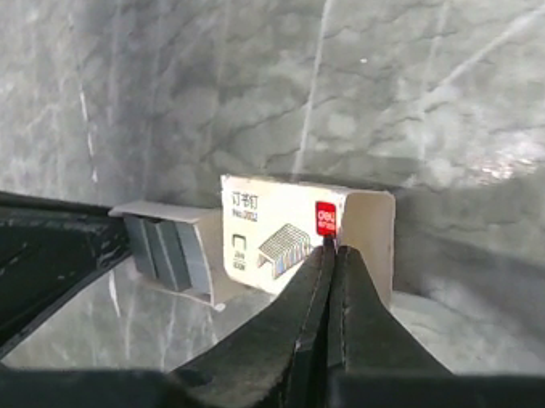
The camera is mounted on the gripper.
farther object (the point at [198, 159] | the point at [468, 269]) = The point at [198, 159]
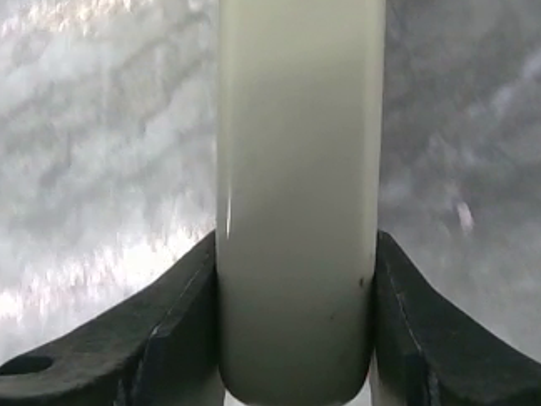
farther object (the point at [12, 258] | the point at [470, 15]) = The point at [12, 258]
